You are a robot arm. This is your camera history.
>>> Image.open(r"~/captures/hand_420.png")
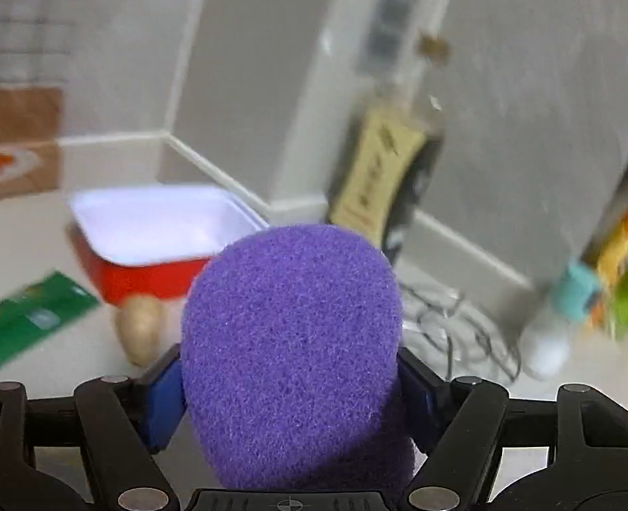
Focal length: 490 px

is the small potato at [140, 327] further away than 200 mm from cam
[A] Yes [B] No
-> A
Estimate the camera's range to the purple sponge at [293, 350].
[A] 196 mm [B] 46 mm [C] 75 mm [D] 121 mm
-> D
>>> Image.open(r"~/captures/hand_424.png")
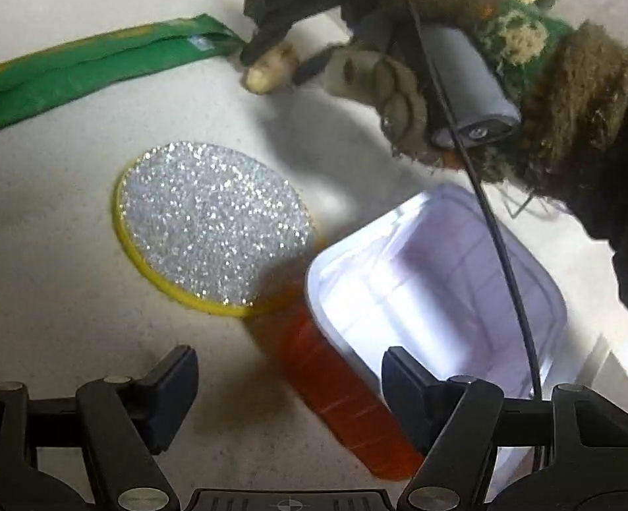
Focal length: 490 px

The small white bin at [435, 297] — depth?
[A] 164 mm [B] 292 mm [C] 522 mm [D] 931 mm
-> B
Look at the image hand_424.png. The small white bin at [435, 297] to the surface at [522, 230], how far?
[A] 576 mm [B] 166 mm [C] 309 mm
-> B
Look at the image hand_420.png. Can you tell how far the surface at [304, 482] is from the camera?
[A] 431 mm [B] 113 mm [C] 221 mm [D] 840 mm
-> B
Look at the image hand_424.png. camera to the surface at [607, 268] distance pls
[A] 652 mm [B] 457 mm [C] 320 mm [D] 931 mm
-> B
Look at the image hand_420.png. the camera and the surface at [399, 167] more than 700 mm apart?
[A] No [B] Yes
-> A
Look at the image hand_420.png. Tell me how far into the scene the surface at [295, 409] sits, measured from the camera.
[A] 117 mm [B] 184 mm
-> A
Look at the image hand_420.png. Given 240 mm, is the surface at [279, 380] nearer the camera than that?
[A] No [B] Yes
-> B
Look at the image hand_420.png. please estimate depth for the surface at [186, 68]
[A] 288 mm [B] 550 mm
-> B
